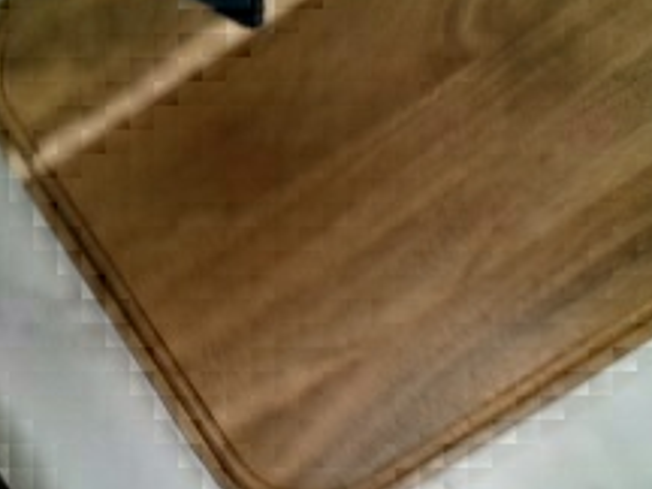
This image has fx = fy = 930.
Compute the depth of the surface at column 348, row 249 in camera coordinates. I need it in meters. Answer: 0.431 meters from the camera.
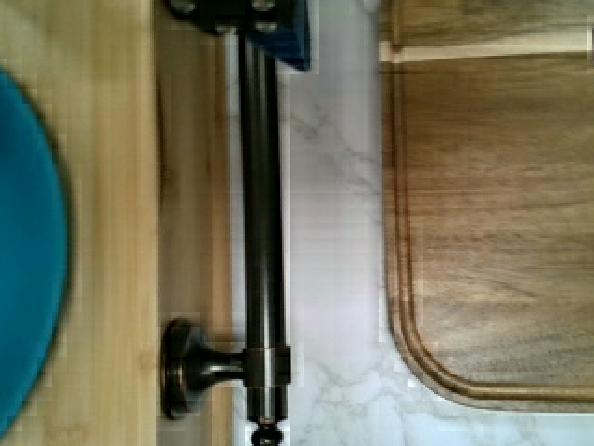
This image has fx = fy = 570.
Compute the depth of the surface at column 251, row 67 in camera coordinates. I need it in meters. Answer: 0.312 meters from the camera.
